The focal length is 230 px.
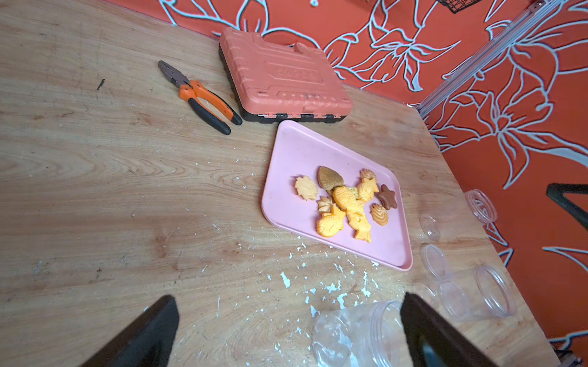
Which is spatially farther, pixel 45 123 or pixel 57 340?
pixel 45 123

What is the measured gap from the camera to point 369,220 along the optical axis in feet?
1.475

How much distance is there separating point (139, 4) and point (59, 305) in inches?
19.61

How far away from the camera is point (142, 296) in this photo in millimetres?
242

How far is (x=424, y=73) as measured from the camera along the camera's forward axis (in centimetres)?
74.4

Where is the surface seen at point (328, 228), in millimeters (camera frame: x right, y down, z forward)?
(54, 67, 375)

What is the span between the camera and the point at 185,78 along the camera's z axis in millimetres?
385

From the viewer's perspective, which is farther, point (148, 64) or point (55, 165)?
point (148, 64)

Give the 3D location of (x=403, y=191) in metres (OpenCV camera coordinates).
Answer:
(0.256, 0.016, 0.550)

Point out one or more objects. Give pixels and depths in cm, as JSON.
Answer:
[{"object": "pink tray", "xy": [296, 147], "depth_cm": 45.1}]

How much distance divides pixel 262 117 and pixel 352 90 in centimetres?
36.2

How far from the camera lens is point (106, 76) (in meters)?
0.337

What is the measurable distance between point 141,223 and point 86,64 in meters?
0.256

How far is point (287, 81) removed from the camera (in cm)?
44.4

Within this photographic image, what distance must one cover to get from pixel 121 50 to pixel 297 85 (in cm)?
30.7

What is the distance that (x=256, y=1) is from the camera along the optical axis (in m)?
0.475

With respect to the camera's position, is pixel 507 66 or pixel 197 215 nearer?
pixel 197 215

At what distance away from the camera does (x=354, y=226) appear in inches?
16.26
